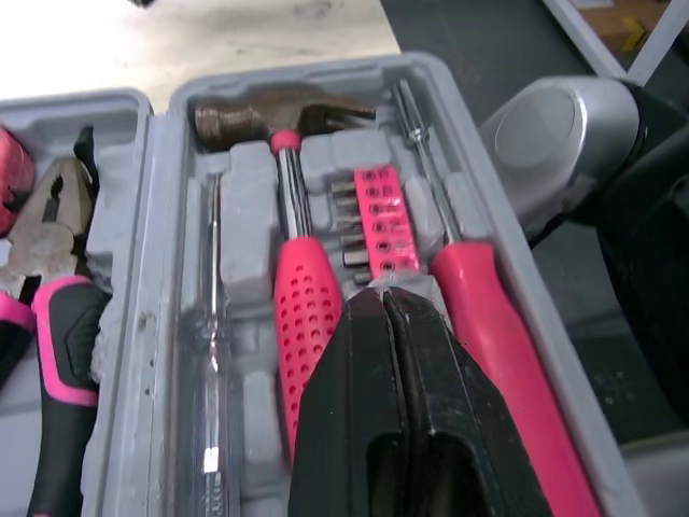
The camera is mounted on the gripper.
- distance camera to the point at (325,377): 0.068 metres.
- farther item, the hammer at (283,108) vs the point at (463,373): The hammer at (283,108).
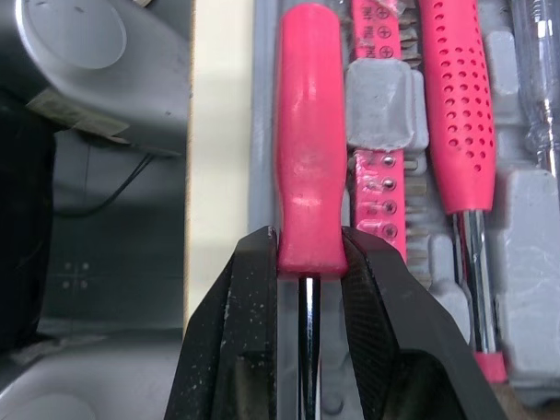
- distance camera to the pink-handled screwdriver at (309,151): 0.099 metres.
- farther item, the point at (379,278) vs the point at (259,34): The point at (259,34).
